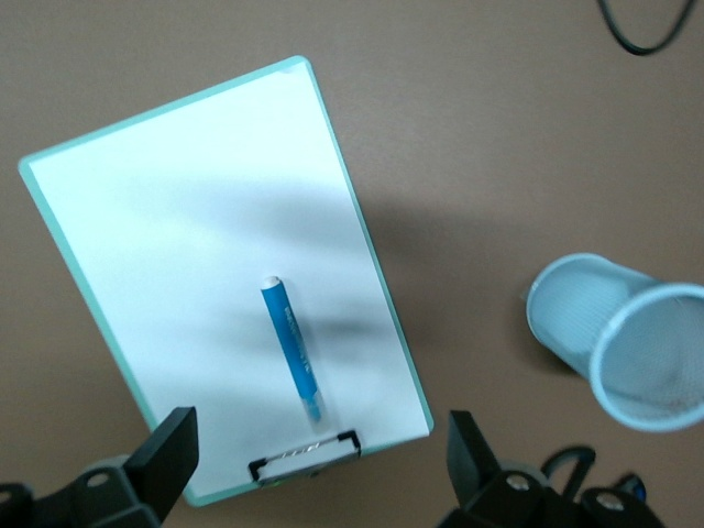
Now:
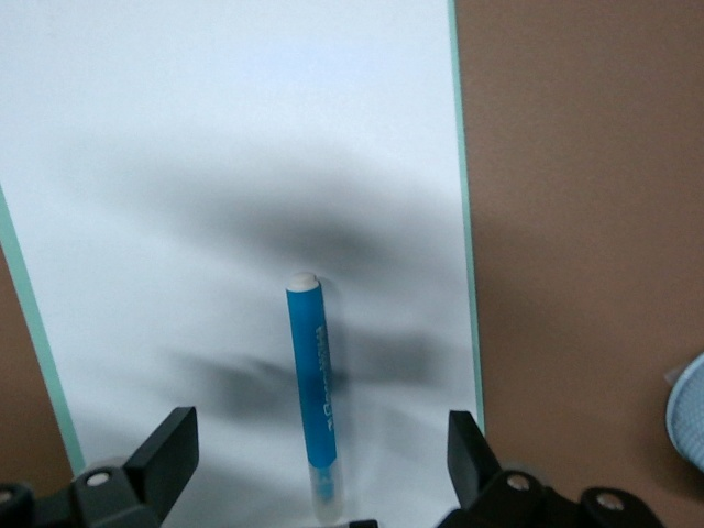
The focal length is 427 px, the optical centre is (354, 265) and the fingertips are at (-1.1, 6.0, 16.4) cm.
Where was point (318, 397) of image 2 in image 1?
[295, 352]
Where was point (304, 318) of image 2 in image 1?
[275, 304]
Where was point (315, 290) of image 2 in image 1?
[278, 285]
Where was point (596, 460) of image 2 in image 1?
[492, 362]
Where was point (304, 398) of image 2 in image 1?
[286, 353]
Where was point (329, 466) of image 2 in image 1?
[313, 396]
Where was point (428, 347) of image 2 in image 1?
[361, 322]
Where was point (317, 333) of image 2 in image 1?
[285, 312]
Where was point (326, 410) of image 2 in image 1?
[302, 359]
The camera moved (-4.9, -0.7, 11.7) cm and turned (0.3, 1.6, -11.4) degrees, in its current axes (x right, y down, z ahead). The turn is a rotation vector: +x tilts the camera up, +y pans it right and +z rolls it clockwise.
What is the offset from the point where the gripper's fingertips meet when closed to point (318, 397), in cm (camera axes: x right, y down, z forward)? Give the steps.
Same point in image 1: (295, 352)
Lens distortion: small
With the camera's turn undone = (295, 352) rotated by (-0.3, -1.6, 11.4) degrees = (266, 340)
Disparity in y = 340 - 397 = -57 px
Pixels from centre = 340 - 265 = 75 px
Depth = (focal length · move down - pixels from centre · move ahead) / disparity = (427 · (-0.7) - 75 · 11.7) / (-57) = (-298.9 - 877.5) / (-57) = -1176.4 / (-57) = 20.6 cm
Right of the camera = (x - centre x) · depth / focal length = (318 - 354) · 20.6 / 427 = -1.7 cm
Down from the camera = (y - centre y) · depth / focal length = (397 - 265) · 20.6 / 427 = 6.4 cm
From the fingertips = (right, down, depth) - fingertips = (-1.7, 6.4, 20.6) - (-1.1, 6.0, 16.4) = (-0.6, 0.4, 4.2) cm
Between the fingers? no
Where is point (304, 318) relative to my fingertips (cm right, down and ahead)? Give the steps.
Same point in image 1: (275, 304)
Lens distortion: small
With the camera's turn undone = (275, 304) rotated by (-0.3, -1.6, 11.4) degrees = (256, 289)
Disparity in x = 256 - 304 = -48 px
Pixels from centre = 256 - 354 = -98 px
Depth = (focal length · move right - pixels from centre · move ahead) / disparity = (427 · (-4.9) - (-98) · 11.7) / (-48) = (-2092.3 - (-1146.6)) / (-48) = -945.7 / (-48) = 19.7 cm
Right of the camera = (x - centre x) · depth / focal length = (304 - 354) · 19.7 / 427 = -2.3 cm
Down from the camera = (y - centre y) · depth / focal length = (318 - 265) · 19.7 / 427 = 2.4 cm
From the fingertips = (right, down, depth) - fingertips = (-2.3, 2.4, 19.7) - (-1.1, 6.0, 16.4) = (-1.2, -3.6, 3.3) cm
Between the fingers? no
